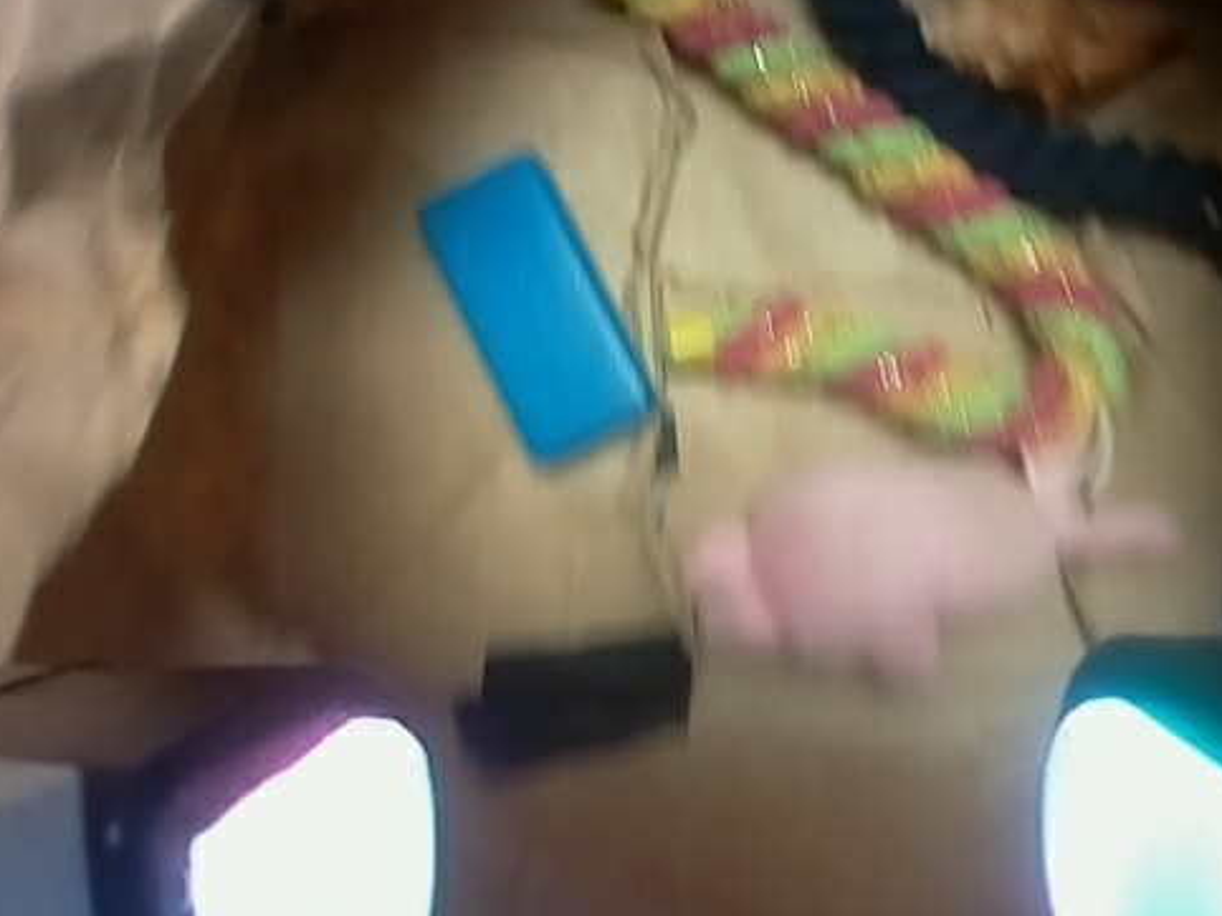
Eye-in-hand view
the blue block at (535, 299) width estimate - 3.0 centimetres
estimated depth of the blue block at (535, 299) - 18.1 centimetres
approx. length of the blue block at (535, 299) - 6.5 centimetres
